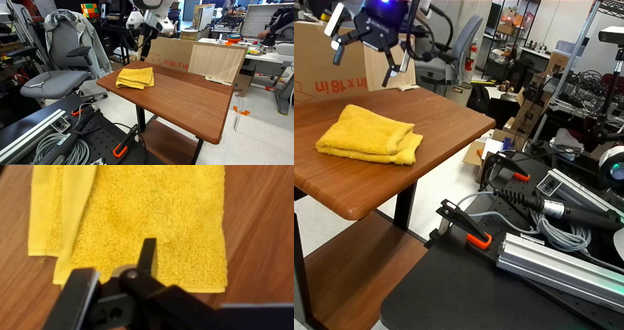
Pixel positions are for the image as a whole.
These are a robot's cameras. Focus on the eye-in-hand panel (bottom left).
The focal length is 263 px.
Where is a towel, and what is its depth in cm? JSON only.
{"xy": [158, 184], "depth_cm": 25.1}
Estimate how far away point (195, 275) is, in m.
0.261
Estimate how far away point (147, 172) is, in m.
0.248
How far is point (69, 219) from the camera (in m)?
0.228
